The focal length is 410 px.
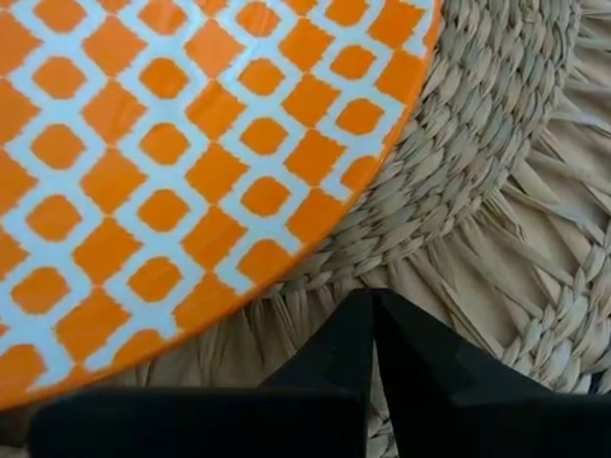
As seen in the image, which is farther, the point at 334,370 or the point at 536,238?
the point at 536,238

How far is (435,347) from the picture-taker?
6.8cm

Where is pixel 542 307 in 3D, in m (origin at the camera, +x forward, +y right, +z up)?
(0.117, 0.069, -0.023)

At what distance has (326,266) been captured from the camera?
0.11m

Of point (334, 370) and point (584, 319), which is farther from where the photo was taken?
point (584, 319)

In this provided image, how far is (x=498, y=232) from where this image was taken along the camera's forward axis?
0.12 m

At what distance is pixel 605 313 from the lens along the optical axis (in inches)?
4.59

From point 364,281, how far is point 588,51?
0.349ft

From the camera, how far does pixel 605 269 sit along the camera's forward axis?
0.12 metres

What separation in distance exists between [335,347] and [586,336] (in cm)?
9.0

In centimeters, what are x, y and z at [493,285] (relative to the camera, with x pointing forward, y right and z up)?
(11.7, 5.5, -1.7)

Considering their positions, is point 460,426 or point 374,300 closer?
point 460,426

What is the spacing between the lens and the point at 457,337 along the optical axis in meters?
0.07

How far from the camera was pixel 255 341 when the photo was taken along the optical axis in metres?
0.11

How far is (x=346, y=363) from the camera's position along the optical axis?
0.06 meters

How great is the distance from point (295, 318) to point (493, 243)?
6.3 cm

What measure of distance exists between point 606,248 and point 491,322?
0.143ft
